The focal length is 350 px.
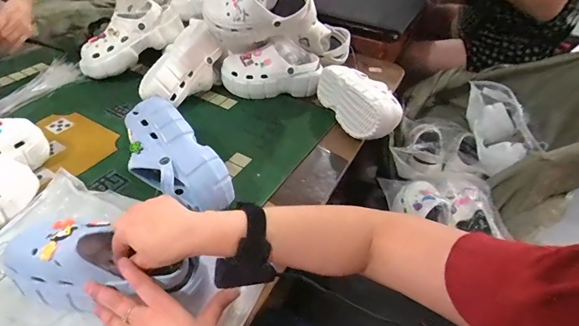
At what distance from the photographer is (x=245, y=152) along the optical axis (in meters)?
0.775

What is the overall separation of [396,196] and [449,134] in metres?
0.287

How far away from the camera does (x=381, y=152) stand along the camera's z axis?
119.7 centimetres

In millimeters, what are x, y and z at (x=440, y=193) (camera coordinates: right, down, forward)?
(388, 79, 901)

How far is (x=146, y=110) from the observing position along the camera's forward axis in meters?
0.634

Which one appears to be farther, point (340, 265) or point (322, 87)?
point (322, 87)

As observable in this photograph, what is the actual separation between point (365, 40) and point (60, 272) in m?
1.003

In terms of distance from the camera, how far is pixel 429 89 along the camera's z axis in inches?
50.38

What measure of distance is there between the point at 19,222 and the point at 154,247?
0.305m

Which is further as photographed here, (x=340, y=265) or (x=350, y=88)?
(x=350, y=88)

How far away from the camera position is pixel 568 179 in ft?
2.513

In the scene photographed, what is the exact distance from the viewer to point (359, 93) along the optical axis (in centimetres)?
72.6

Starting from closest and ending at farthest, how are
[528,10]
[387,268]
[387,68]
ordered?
1. [387,268]
2. [387,68]
3. [528,10]

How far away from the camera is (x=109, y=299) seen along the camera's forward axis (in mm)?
386

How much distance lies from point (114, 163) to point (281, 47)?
1.519 ft

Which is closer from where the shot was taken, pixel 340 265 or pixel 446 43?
pixel 340 265

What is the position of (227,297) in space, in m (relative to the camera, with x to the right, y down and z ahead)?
(-0.074, 0.160, 0.415)

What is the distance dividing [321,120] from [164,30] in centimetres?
48.9

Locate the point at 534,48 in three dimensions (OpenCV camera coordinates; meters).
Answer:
(0.909, -0.425, 1.294)

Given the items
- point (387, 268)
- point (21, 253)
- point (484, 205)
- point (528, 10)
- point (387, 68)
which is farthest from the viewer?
point (528, 10)

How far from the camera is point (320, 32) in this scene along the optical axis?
0.900 m

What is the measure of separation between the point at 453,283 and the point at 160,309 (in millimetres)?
289

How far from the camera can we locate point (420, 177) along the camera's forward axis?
0.980 meters
